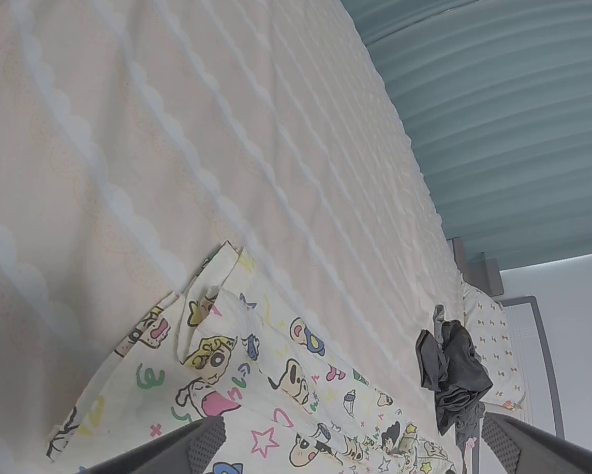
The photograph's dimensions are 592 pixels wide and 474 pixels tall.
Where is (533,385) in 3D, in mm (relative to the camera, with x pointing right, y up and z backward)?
(1189, -718, -881)

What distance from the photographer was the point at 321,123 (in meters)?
0.440

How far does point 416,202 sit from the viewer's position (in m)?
0.878

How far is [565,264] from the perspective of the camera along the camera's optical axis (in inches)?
49.33

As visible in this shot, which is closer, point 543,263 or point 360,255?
point 360,255

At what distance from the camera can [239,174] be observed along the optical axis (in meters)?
0.265

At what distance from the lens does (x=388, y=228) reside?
1.830 ft

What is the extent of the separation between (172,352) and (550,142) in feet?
5.593

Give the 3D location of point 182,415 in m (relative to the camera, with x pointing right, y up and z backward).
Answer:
(-0.073, -0.101, -0.136)

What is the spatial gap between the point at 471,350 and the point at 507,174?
114.5cm

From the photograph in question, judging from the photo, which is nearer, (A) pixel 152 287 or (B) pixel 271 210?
(A) pixel 152 287

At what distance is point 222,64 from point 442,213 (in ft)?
5.223

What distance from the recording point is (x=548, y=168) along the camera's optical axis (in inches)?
42.04

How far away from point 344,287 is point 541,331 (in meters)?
1.565

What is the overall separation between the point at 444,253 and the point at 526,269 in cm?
104.0

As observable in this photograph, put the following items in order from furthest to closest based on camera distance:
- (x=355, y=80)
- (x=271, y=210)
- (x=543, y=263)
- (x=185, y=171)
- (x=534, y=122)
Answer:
(x=543, y=263)
(x=534, y=122)
(x=355, y=80)
(x=271, y=210)
(x=185, y=171)

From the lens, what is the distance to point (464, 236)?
5.189ft

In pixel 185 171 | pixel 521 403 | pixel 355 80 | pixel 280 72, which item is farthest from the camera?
pixel 521 403

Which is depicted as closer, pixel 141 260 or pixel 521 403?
pixel 141 260

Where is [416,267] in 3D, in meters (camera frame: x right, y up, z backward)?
(0.310, -0.072, -0.648)

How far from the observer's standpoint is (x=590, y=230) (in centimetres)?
109.9

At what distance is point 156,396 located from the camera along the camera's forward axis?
129 mm

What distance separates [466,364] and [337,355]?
49.1cm
